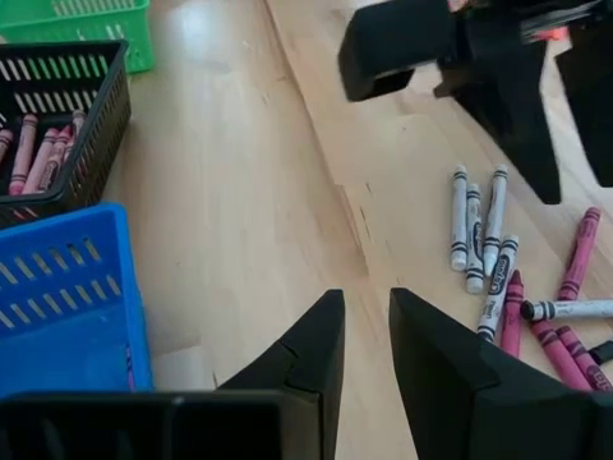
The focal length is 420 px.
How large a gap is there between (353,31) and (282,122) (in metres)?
0.16

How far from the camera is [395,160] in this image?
0.29 metres

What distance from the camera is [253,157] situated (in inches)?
11.56

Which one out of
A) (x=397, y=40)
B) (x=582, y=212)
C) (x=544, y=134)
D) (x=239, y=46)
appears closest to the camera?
(x=397, y=40)

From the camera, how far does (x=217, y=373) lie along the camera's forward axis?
19.4 cm

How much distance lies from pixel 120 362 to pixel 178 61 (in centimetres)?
28.4

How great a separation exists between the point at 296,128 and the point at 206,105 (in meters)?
0.08

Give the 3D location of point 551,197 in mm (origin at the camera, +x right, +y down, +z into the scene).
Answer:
(115, -15, 187)

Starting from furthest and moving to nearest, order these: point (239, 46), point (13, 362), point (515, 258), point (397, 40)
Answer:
1. point (239, 46)
2. point (515, 258)
3. point (13, 362)
4. point (397, 40)

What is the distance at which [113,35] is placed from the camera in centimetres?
33.3

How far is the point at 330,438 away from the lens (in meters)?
0.07

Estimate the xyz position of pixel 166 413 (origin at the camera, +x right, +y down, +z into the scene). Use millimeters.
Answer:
(-12, 16, 36)

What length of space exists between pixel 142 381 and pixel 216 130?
215mm

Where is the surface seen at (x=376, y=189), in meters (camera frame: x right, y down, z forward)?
(0.046, -0.026, 0.269)

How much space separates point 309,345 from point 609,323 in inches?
8.00

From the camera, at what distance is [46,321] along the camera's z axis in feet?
0.69

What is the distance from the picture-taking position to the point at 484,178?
27.4 cm

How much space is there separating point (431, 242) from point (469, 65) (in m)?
0.10

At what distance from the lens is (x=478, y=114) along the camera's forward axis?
7.98 inches

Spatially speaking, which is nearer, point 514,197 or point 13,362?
point 13,362

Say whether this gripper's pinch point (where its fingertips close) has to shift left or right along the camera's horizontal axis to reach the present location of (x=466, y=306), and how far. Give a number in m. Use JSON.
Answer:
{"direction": "right", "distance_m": 0.067}

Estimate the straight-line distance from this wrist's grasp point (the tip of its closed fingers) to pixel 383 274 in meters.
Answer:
0.12

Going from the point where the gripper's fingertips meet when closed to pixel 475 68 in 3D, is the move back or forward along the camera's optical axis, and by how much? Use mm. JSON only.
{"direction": "forward", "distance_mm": 57}

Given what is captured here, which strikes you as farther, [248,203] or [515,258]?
[248,203]

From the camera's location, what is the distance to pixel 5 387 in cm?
19.2

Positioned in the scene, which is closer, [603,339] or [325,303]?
[325,303]

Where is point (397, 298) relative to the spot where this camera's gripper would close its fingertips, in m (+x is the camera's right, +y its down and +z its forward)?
(0.004, -0.003, -0.011)
